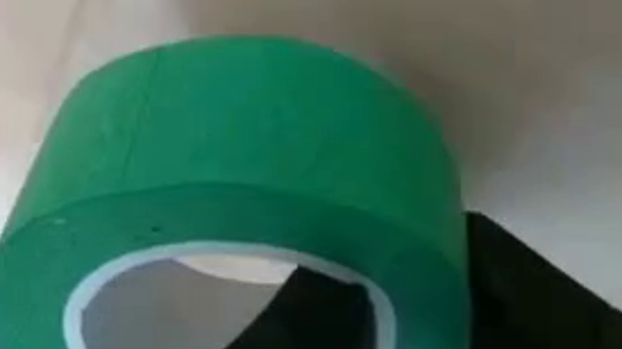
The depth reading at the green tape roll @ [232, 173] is 7.6 centimetres.
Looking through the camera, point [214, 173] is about 7.6 centimetres away.
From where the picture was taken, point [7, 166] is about 16.7 centimetres away.
